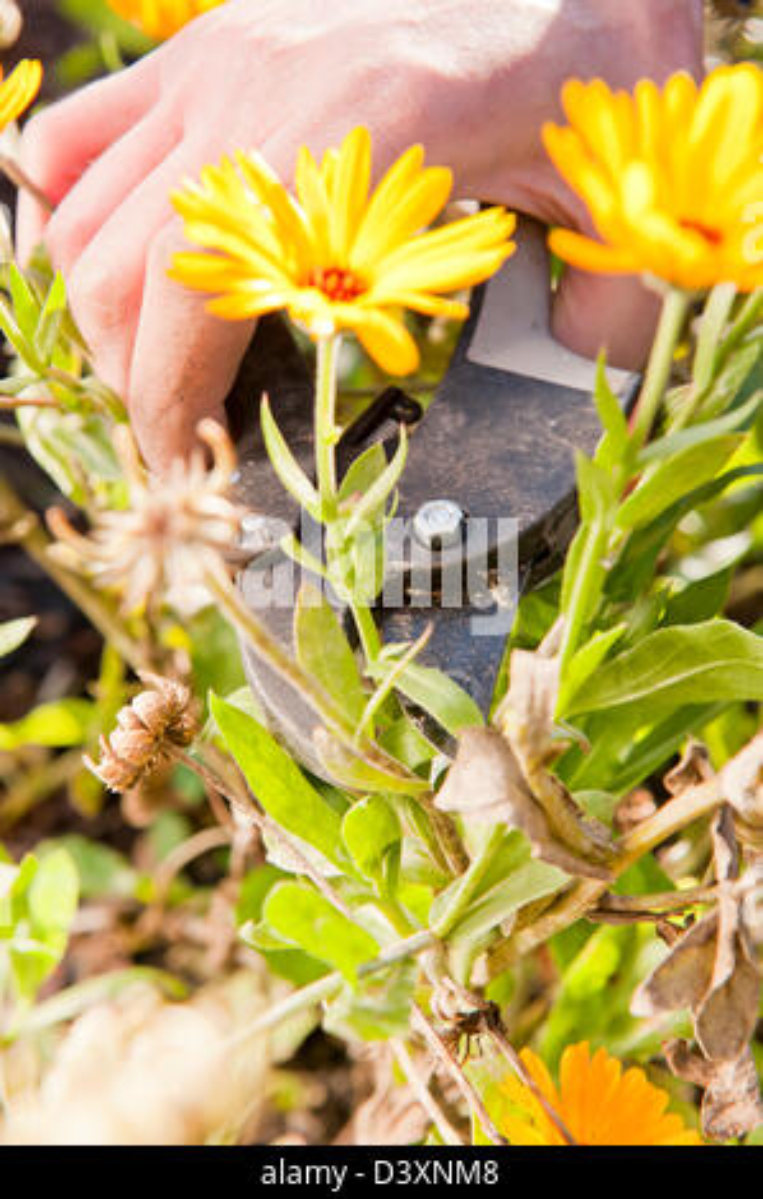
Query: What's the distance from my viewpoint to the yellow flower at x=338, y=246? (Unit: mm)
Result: Approximately 293 millimeters
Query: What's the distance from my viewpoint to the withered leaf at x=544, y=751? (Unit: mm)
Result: Approximately 282 millimeters
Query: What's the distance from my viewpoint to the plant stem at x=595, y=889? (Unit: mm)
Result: Approximately 324 millimeters
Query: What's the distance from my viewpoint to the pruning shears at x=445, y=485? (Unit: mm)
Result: Approximately 344 millimeters
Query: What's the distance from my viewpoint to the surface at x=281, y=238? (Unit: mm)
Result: Approximately 286 millimeters
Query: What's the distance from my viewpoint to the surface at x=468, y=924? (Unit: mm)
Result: Approximately 332 millimeters
